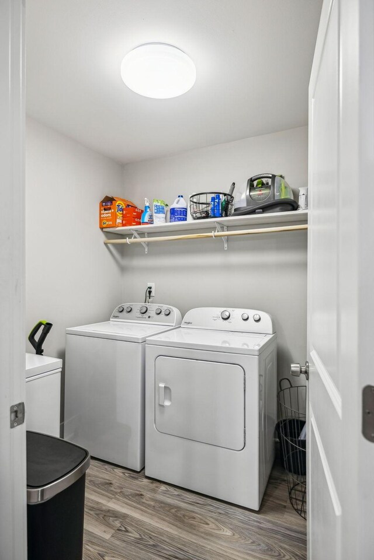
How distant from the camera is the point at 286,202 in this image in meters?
2.15

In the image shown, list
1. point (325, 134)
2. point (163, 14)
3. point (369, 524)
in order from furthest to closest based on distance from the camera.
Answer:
point (163, 14)
point (325, 134)
point (369, 524)

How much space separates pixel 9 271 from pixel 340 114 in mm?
772

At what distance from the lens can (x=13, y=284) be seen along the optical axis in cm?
73

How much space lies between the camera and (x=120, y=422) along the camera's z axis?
2.11m

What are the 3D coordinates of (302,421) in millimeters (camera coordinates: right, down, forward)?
(805, 989, 2246)

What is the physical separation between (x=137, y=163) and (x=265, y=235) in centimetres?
145

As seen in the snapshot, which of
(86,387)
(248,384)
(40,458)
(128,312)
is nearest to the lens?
(40,458)

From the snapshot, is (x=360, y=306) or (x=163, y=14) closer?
(x=360, y=306)

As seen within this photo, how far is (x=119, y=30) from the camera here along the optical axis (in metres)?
1.45

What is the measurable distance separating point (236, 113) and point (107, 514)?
254 cm

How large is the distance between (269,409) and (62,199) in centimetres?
208

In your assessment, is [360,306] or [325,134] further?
[325,134]

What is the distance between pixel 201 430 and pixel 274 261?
4.25ft

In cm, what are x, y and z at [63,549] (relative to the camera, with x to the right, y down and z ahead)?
(-39, 84, 100)

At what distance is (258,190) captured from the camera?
2.29 m

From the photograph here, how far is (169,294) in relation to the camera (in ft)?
9.27

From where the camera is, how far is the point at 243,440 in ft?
5.69

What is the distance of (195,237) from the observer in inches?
96.3

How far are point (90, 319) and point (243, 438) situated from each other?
1580mm

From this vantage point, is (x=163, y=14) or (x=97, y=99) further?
(x=97, y=99)

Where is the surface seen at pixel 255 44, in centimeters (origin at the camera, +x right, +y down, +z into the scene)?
(33, -114, 155)

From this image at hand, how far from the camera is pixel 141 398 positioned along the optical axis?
206 cm
